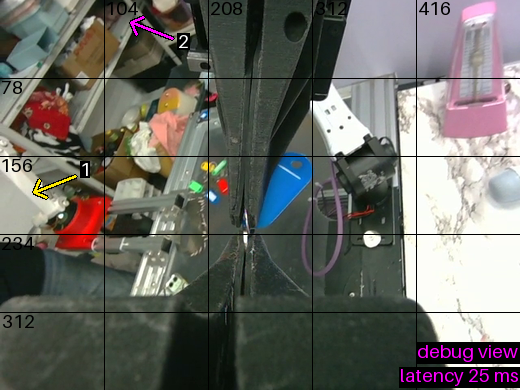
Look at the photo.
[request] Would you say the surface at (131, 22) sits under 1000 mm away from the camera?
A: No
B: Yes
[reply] A
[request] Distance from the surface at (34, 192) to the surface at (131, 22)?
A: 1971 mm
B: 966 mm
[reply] A
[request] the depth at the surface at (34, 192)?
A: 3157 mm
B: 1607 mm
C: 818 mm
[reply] C
